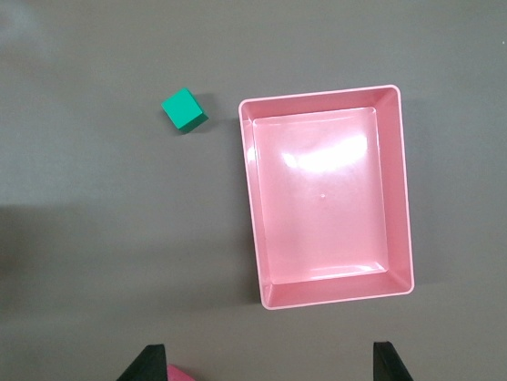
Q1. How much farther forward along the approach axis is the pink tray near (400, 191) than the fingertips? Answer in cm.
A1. 40

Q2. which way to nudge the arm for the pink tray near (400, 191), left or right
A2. right

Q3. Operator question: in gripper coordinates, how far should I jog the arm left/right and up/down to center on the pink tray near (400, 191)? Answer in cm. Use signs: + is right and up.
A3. [18, 6]

